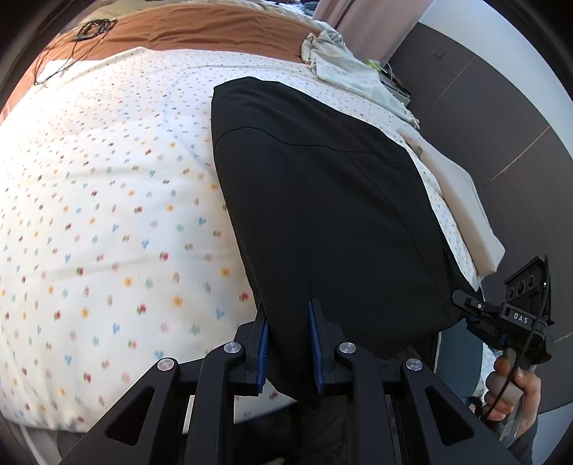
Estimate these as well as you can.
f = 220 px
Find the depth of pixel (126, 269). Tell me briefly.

About 14.1 centimetres from the camera.

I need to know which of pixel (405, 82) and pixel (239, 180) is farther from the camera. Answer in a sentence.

Pixel (405, 82) is more distant.

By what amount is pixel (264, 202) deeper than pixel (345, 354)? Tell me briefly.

6.9 centimetres.

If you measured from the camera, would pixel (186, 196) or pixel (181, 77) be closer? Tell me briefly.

Pixel (186, 196), by the look of it.

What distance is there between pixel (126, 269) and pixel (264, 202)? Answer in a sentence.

It comes to 12.3 centimetres.

